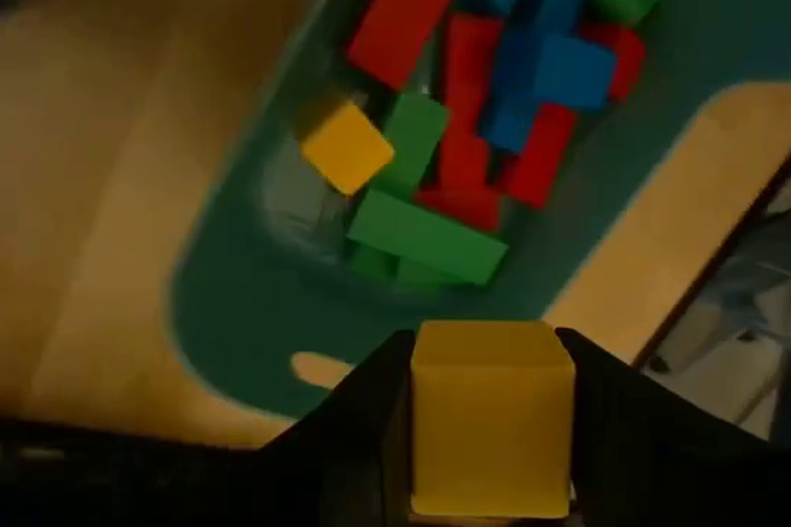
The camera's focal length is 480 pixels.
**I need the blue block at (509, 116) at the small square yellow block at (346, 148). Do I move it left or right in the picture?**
Left

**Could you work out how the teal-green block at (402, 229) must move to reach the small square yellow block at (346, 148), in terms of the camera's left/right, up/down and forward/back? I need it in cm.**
Left by 1.5 cm, up by 2.4 cm, back by 6.2 cm

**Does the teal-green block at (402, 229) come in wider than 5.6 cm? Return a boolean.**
False

